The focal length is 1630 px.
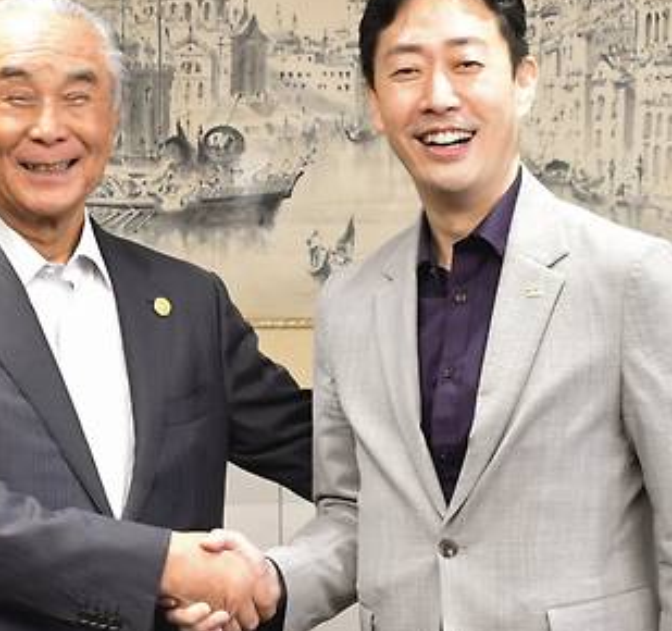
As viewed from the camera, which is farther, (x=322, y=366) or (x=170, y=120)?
(x=170, y=120)

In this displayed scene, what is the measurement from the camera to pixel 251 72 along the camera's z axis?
2.78 metres

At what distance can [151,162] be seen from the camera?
2.79 meters

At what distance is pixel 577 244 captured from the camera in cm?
187

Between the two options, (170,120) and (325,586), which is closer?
(325,586)

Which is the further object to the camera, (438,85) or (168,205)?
(168,205)

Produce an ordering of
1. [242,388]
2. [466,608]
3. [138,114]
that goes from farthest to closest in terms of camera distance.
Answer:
[138,114]
[242,388]
[466,608]

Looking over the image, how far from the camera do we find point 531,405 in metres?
1.81

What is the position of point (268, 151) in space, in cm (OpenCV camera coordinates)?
(-12, -28, 279)

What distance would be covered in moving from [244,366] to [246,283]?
0.64m

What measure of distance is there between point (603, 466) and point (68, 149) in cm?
74

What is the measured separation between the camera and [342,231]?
110 inches

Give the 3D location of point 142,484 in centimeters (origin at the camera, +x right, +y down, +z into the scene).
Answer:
(-23, 20, 196)

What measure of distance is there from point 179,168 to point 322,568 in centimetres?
94

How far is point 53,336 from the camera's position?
79.0 inches

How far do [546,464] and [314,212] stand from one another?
1.07 metres

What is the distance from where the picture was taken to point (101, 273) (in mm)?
2062

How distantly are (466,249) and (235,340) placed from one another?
0.38 m

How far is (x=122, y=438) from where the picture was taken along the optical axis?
1995mm

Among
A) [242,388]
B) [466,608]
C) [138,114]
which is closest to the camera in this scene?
[466,608]

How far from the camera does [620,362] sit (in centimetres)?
182

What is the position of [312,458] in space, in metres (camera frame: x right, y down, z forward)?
(-0.03, 0.19, 2.21)

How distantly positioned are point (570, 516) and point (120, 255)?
676mm
